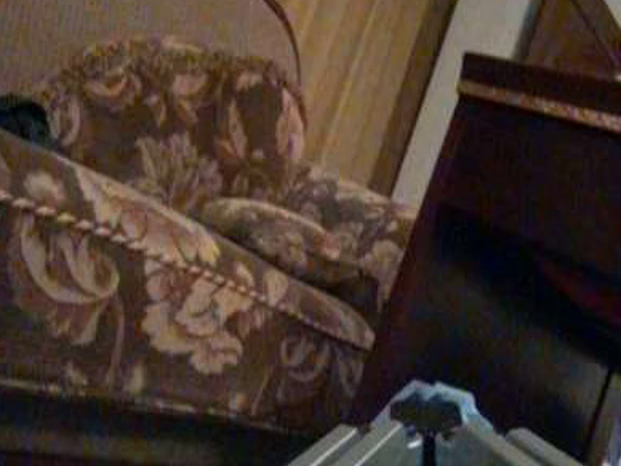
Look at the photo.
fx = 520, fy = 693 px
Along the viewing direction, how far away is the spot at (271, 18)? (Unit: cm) 202.8 cm
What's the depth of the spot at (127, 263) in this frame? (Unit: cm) 78.3 cm
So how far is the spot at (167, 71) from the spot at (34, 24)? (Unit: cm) 33.2 cm
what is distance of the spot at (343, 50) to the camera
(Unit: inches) 117.1 in
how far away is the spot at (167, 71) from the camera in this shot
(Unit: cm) 147.1 cm
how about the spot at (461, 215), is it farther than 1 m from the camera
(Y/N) N
